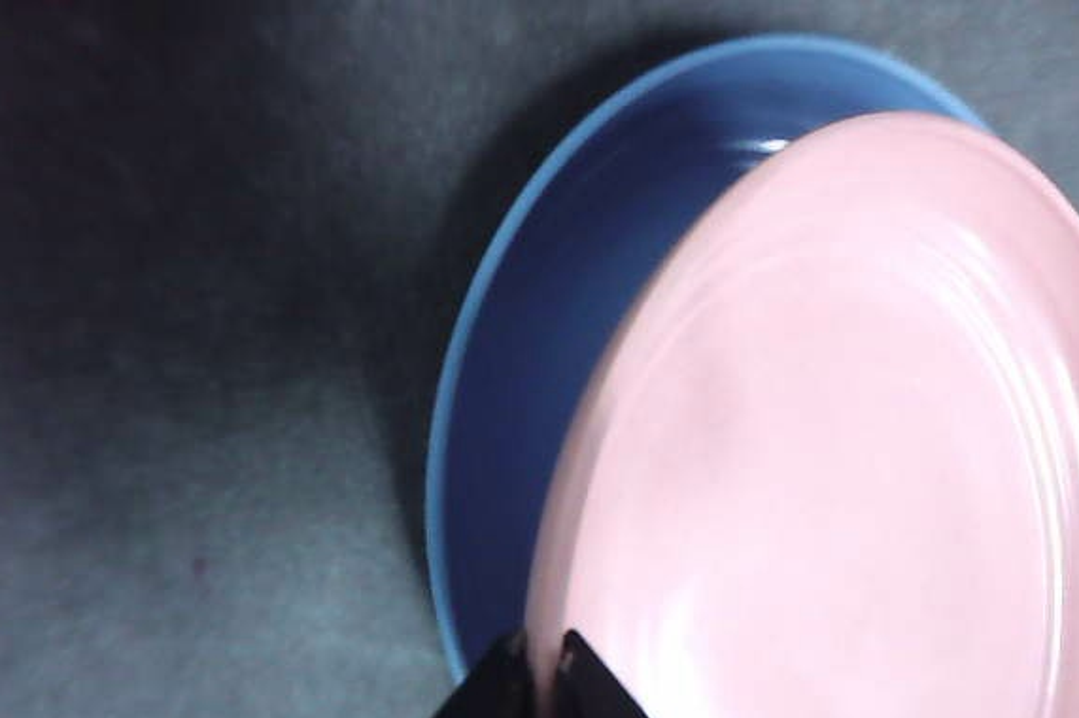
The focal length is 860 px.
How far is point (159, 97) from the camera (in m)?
0.158
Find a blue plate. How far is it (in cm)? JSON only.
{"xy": [647, 161], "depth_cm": 20.9}
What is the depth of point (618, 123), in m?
0.200
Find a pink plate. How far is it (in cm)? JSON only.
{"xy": [836, 533], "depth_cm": 18.7}
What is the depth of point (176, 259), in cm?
16.1
